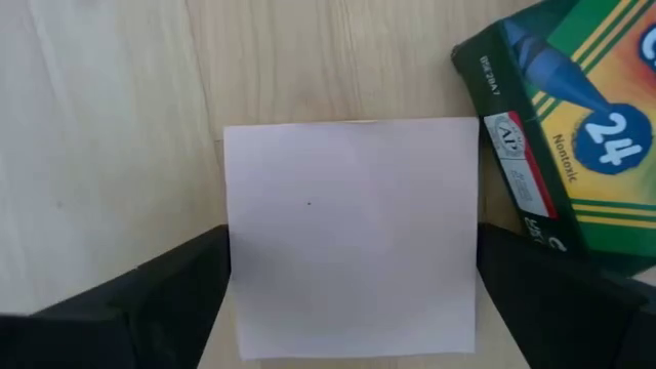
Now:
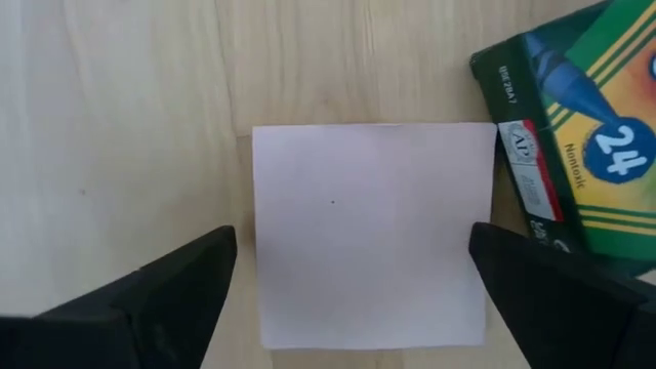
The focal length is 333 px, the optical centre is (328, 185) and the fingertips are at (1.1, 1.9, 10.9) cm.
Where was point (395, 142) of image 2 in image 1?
[377, 142]
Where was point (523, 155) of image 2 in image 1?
[511, 149]
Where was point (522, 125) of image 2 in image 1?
[507, 117]
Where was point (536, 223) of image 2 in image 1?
[530, 221]
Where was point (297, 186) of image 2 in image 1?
[275, 189]
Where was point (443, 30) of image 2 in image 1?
[423, 22]
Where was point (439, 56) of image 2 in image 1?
[420, 50]
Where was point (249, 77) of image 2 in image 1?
[224, 77]
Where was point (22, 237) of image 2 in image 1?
out of view
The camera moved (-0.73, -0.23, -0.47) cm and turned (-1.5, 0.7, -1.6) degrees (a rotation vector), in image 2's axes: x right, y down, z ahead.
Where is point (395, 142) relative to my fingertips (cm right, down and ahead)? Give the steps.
In image 1: (377, 142)
Lens distortion: small
Corrected for the turn = (377, 142) rotated by (1.5, -0.7, 1.6) degrees = (374, 135)
Parallax in x = 374 - 395 = -21 px
Pixels from centre = 374 - 328 = 46 px
Depth = (focal length * move right - pixels from centre * move ahead) / parallax = (333 * (-0.73) - 46 * (-0.47)) / (-21) = (-243.09 - (-21.62)) / (-21) = -221.47 / (-21) = 10.5 cm
Right of the camera = (x - centre x) * depth / focal length = (395 - 328) * 10.5 / 333 = 2.1 cm
Down from the camera = (y - centre y) * depth / focal length = (142 - 185) * 10.5 / 333 = -1.4 cm
From the fingertips = (right, down, depth) - fingertips = (2.1, -1.4, 10.5) - (1.1, 1.9, 10.9) = (1.0, -3.3, -0.4) cm
Between the fingers? no
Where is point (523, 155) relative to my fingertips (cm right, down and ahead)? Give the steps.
In image 1: (511, 149)
Lens distortion: small
Corrected for the turn = (511, 149) rotated by (1.5, -0.7, 1.6) degrees = (507, 145)
Parallax in x = 507 - 523 = -16 px
Pixels from centre = 507 - 328 = 179 px
Depth = (focal length * move right - pixels from centre * move ahead) / parallax = (333 * (-0.73) - 179 * (-0.47)) / (-16) = (-243.09 - (-84.13)) / (-16) = -158.96 / (-16) = 9.9 cm
Right of the camera = (x - centre x) * depth / focal length = (523 - 328) * 9.9 / 333 = 5.8 cm
Down from the camera = (y - centre y) * depth / focal length = (155 - 185) * 9.9 / 333 = -0.9 cm
From the fingertips = (right, down, depth) - fingertips = (5.8, -0.9, 9.9) - (1.1, 1.9, 10.9) = (4.7, -2.8, -1.0) cm
Between the fingers? no
